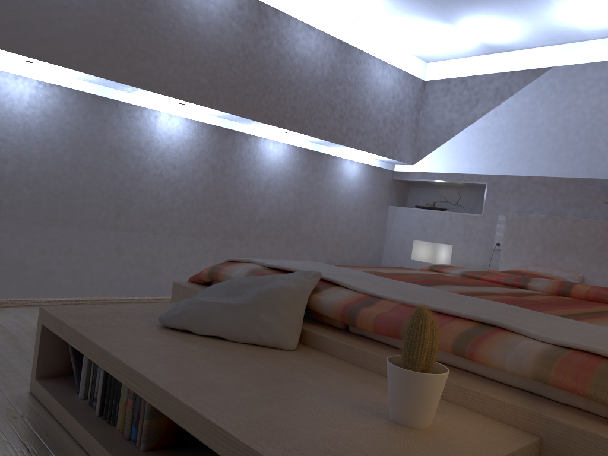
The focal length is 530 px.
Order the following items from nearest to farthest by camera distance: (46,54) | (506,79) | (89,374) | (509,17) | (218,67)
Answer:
(89,374) → (46,54) → (218,67) → (509,17) → (506,79)

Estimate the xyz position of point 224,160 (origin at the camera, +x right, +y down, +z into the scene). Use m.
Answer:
(-0.59, -0.50, 3.93)

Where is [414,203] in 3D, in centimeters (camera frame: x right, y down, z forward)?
(115, -26, 550)

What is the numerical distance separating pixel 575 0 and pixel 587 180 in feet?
4.31

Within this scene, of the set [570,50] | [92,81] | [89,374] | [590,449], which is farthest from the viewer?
[570,50]

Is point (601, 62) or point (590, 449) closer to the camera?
point (590, 449)

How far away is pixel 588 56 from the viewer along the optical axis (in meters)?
4.09

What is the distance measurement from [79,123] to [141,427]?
2.30 meters

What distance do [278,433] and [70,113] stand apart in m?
2.71

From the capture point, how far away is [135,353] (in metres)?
1.45

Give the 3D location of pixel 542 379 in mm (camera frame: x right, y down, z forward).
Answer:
(596, 380, 1317)

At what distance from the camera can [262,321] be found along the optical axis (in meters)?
1.72

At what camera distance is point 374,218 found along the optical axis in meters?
5.21

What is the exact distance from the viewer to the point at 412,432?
3.78 ft

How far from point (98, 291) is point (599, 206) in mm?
3626

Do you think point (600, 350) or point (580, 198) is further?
point (580, 198)

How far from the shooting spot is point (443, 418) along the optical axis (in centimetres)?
126

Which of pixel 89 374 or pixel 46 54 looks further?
pixel 46 54

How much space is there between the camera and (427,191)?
539 centimetres

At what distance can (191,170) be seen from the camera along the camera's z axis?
3.74 metres

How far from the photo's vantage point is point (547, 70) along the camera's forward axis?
4.30m

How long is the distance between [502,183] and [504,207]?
21cm

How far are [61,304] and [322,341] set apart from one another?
212cm
